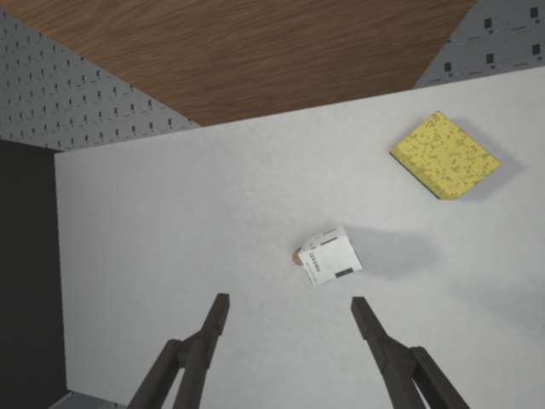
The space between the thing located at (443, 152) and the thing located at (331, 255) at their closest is 11.4cm.
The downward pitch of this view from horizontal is 74°.
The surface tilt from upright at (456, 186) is 90°.
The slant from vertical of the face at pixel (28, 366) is 0°.
